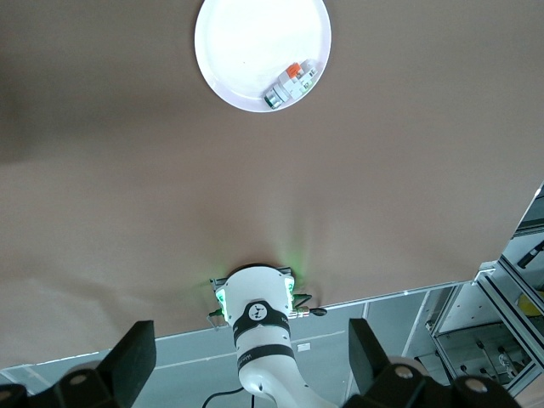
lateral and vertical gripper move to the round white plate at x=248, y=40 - left by 2 centimeters and up by 25 centimeters
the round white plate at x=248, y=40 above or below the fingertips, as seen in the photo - above
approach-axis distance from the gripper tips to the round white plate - 32 centimeters
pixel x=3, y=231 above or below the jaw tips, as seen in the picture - above
